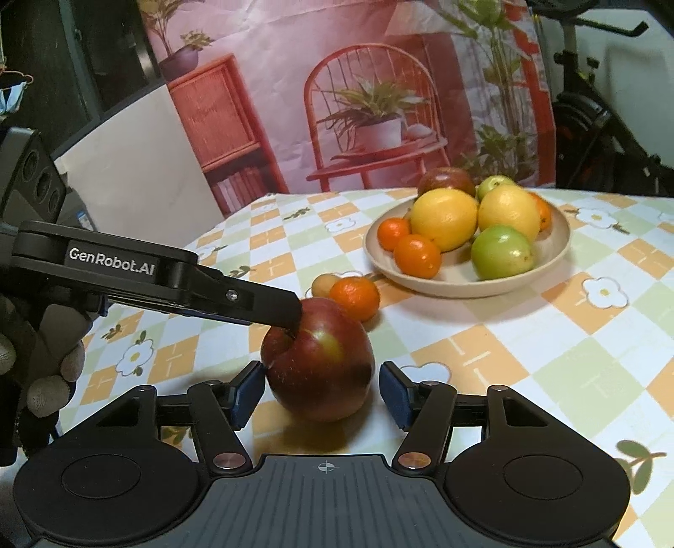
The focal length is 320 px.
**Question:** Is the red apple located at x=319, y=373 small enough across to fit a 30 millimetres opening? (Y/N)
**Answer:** N

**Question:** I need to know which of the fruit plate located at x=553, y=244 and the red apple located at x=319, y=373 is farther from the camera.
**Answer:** the fruit plate

